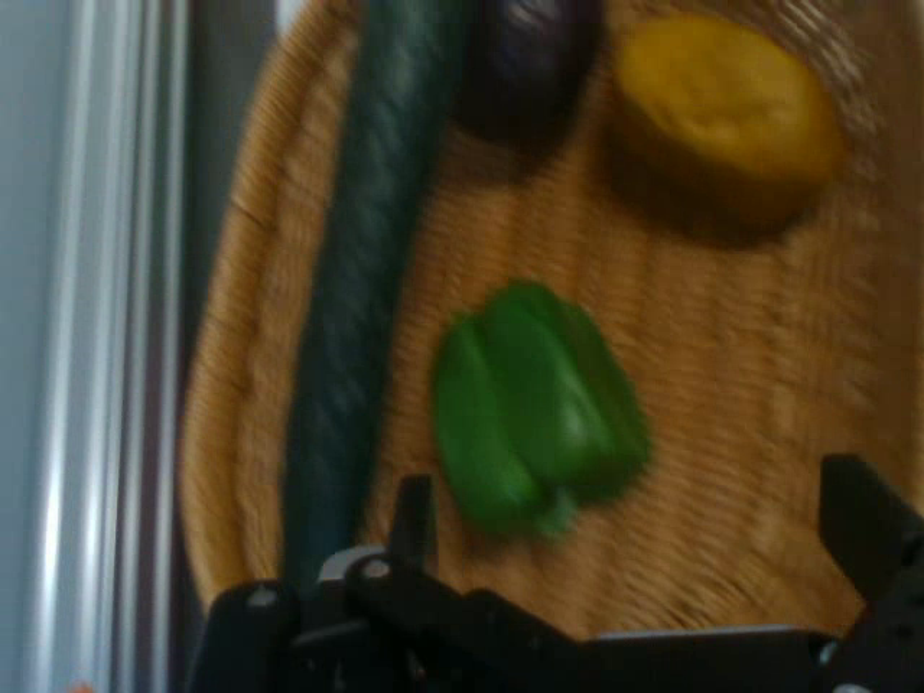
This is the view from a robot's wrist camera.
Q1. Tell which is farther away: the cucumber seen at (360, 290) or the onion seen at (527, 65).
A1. The onion.

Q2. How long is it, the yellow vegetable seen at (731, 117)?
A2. Approximately 92 mm.

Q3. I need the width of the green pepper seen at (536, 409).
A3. Approximately 75 mm.

